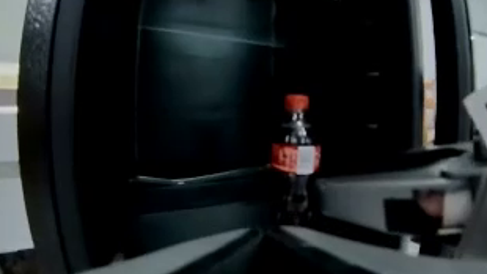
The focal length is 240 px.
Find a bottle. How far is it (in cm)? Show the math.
Position in the image: (294, 155)
Endpoints: (272, 159), (318, 159)
Size in the image = 318 - 272 = 46 px
Real size ~ 5.2 cm
Distance = focal length * real size / size in the image = 240 * 5.2 / 46 = 27.1 cm
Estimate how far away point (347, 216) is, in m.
0.140
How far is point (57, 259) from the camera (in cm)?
10.0
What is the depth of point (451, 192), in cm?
9.4
